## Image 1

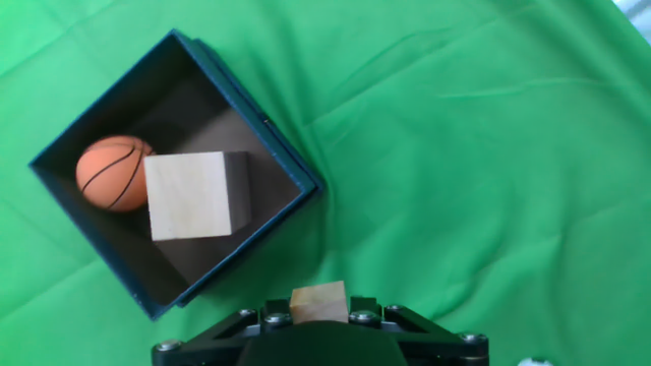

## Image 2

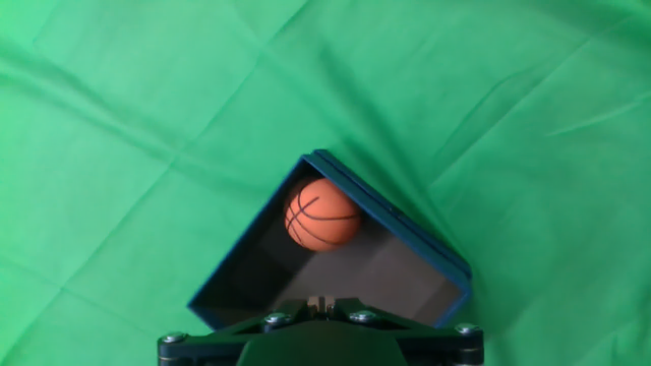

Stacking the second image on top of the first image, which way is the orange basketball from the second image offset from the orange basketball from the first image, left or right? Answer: right
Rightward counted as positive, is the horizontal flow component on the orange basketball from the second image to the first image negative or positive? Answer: negative
